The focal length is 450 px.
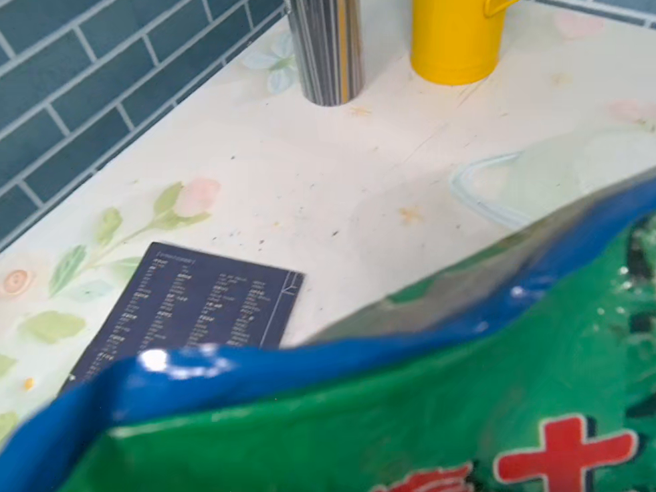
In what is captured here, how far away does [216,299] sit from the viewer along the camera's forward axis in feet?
1.135

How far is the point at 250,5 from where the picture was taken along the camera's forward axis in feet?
1.876

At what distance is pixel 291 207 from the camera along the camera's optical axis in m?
0.398

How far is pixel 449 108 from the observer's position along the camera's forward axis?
44.3 centimetres

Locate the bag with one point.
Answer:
[460,432]

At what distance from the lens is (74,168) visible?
482mm

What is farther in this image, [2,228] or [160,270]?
[2,228]

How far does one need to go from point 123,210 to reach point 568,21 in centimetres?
50.8

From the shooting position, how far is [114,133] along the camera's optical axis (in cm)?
50.1

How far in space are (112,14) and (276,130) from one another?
0.189 meters

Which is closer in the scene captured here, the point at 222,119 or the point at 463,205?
the point at 463,205

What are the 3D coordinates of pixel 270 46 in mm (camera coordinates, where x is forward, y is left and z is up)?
(554, 68, 225)

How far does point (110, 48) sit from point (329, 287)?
329mm

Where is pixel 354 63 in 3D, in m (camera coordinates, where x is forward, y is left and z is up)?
(0.443, -0.027, 0.165)

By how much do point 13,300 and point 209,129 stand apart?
22.9 cm

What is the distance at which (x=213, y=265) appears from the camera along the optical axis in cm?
36.6

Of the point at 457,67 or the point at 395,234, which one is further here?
the point at 457,67

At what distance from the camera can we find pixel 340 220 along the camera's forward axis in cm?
38.1

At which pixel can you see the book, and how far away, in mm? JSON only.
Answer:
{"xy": [194, 307], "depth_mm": 344}
